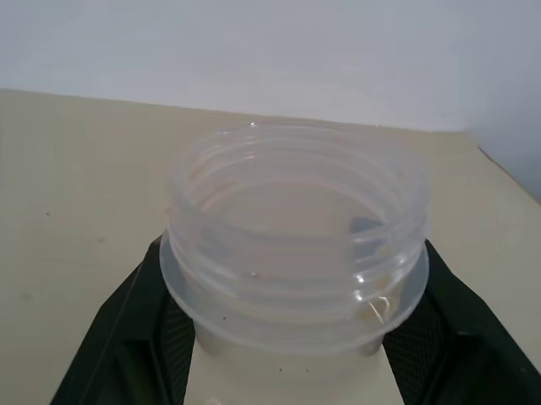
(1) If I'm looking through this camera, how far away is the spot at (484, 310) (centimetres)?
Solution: 6.7 centimetres.
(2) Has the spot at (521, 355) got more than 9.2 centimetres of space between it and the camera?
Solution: No.
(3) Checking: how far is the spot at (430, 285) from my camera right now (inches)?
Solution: 2.6 inches.
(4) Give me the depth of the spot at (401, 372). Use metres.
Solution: 0.074 metres.
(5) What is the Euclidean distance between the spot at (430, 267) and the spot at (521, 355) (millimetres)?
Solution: 21 millimetres.
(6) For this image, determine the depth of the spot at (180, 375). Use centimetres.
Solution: 7.1 centimetres.
